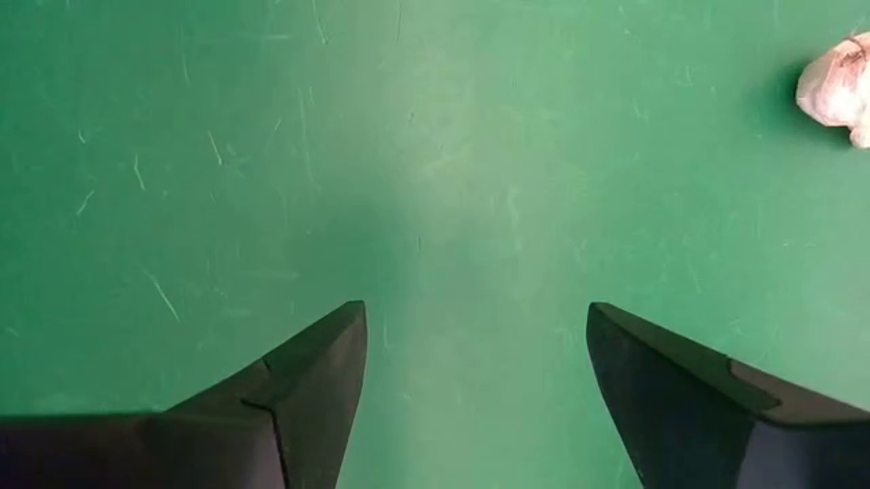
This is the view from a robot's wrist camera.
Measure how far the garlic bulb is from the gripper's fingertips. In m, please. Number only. 0.245
